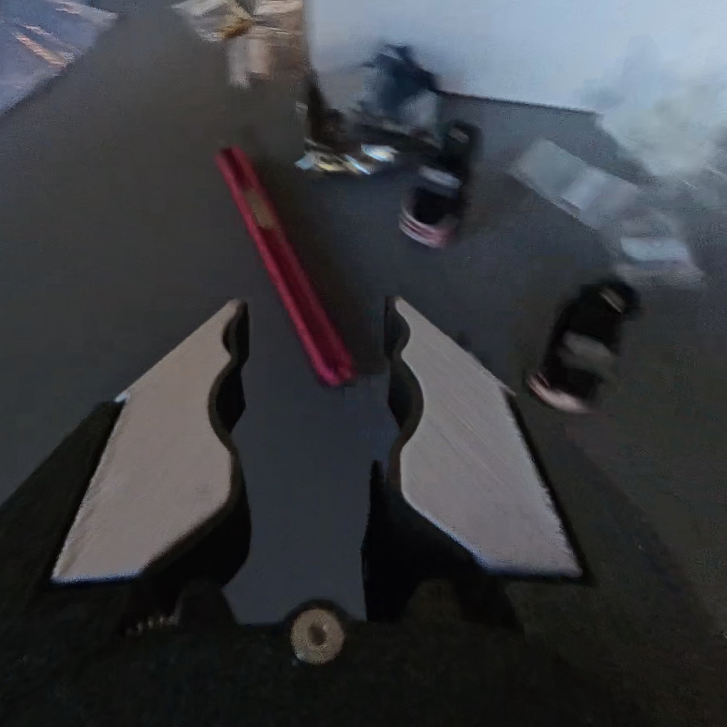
distance camera the red screwdriver at (279,257)
In millimeters, please. Number only.
=> 240
the spot at (702,357) vs the spot at (38,677), which is further away
=> spot at (702,357)
What's the distance to the spot at (604,138) from the camera position in millimeters? Number only.
=> 281
Which is nearer to us in this shot, the spot at (245,54) or the spot at (657,137)?
=> spot at (657,137)
